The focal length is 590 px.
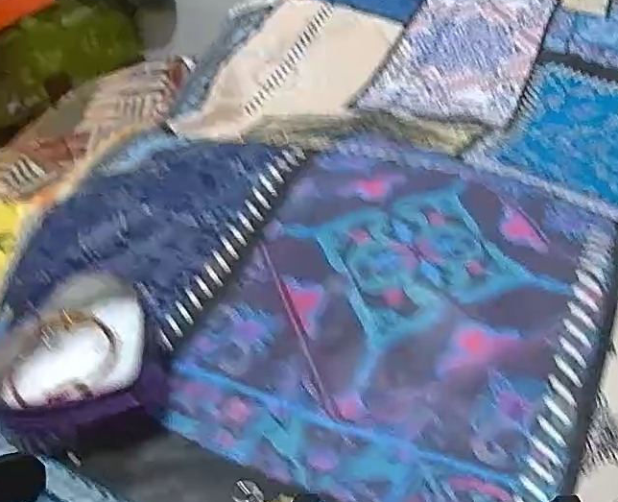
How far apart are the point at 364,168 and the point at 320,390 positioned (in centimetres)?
15.6

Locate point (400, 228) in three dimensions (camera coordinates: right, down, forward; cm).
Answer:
(4.9, -1.2, 32.2)

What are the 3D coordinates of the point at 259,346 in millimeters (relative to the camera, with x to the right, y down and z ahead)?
(-25, 47, 293)

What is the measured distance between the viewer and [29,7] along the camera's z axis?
1411 millimetres

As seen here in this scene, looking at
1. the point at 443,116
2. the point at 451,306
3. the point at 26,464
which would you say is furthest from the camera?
the point at 443,116

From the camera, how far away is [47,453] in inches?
10.10

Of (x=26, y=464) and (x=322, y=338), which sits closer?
(x=26, y=464)

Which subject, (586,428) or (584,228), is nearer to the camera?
(586,428)

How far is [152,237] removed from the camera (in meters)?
0.372

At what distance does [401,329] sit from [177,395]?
0.372 ft

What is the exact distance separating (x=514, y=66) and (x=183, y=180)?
419 mm

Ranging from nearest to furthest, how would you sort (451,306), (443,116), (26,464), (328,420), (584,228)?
(26,464) → (328,420) → (451,306) → (584,228) → (443,116)

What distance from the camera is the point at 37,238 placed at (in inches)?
16.70

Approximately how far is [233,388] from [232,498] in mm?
57

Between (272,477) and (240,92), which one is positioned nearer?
(272,477)

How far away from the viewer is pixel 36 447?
0.259m

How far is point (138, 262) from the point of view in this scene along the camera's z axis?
36.3cm

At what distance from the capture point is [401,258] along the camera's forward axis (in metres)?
0.305

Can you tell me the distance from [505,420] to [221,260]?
0.187m

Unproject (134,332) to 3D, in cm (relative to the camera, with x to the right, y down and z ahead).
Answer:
(-8.7, 3.7, 28.4)

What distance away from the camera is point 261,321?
306 mm

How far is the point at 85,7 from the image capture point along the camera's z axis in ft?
5.178
